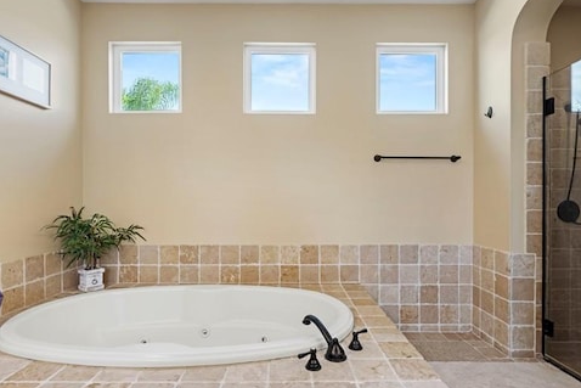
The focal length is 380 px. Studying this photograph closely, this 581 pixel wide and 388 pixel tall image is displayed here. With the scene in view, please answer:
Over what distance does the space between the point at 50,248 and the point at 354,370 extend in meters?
2.00

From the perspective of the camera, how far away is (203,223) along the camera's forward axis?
2.71 meters

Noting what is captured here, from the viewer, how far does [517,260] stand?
230 centimetres

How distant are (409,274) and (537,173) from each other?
3.42 feet

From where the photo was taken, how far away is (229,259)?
269 cm

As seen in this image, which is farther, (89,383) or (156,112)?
(156,112)

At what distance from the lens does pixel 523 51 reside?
2337 mm

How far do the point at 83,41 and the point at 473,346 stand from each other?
11.1 ft

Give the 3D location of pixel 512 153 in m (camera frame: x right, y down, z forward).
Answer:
(1.36, -0.24, 2.33)

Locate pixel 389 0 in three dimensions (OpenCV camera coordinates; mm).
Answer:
(697, -1360, 2705)

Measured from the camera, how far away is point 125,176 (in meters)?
2.70

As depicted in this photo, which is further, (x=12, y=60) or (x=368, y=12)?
(x=368, y=12)

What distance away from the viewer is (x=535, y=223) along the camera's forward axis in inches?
90.9

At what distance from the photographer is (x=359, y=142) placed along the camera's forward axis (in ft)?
8.99

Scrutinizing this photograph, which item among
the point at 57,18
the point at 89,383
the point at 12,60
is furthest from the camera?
the point at 57,18

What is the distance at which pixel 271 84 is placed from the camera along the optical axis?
2801 mm

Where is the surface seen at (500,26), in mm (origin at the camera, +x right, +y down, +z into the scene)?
(1336, -1068, 2444)

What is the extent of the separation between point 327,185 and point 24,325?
192 cm

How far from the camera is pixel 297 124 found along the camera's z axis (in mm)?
2731

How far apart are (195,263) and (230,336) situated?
23.7 inches

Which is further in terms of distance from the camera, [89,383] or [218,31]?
[218,31]

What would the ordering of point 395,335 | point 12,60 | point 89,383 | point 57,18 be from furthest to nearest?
point 57,18 → point 12,60 → point 395,335 → point 89,383

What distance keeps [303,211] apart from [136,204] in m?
1.19
